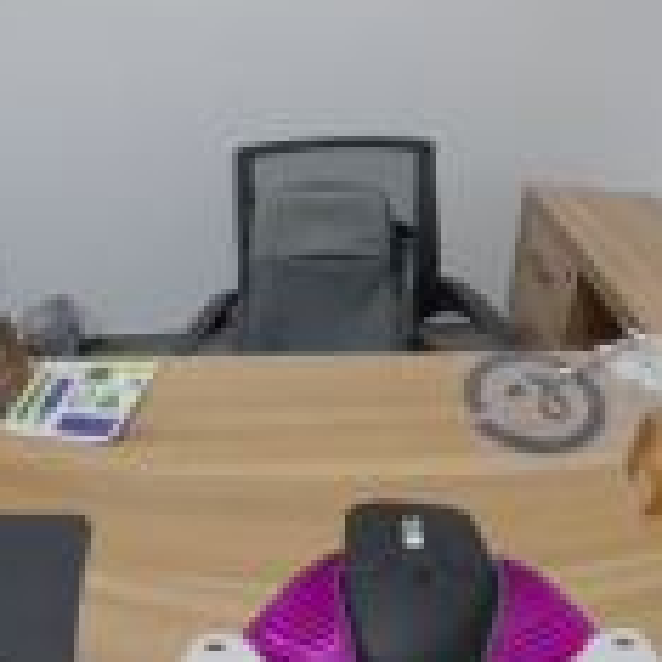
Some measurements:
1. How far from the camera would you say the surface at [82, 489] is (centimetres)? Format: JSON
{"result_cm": 43.9}
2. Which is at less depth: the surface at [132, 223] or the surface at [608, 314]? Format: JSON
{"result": "surface at [608, 314]"}
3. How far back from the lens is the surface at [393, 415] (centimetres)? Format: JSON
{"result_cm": 50.2}
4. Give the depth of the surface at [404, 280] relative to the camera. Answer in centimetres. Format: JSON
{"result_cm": 97.0}
